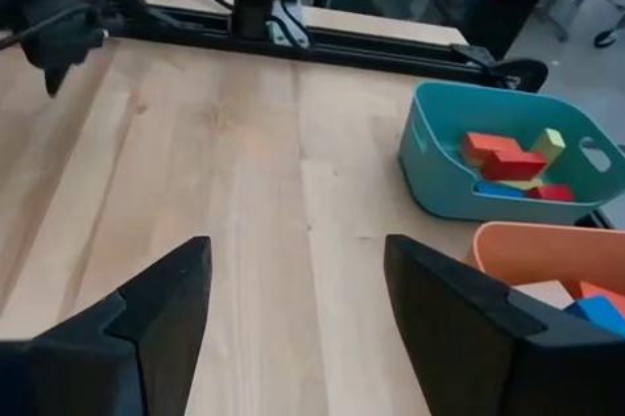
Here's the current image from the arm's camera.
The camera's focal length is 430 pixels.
Query: Turning the photo upside down by spinning it 180 degrees, on which side would the orange bin seen at [524, 253] appear, left or right?
Result: Left
Query: If you faced the camera, which of your ears, left or right, would be farther from the orange bin seen at [524, 253]?
Result: Right
Query: Swiping the red cube seen at [509, 165] away from the gripper: left or right, from the camera's view?
Result: Right
